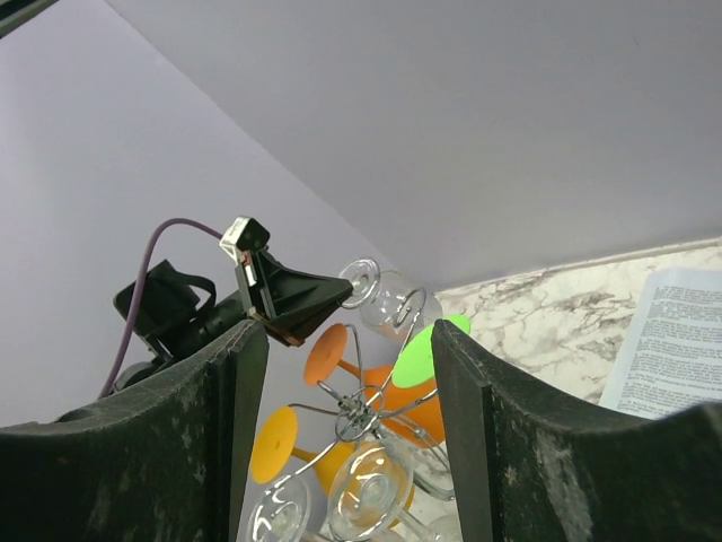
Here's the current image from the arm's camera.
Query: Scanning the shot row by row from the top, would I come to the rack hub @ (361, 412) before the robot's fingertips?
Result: No.
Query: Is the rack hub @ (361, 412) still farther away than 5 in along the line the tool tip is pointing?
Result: No.
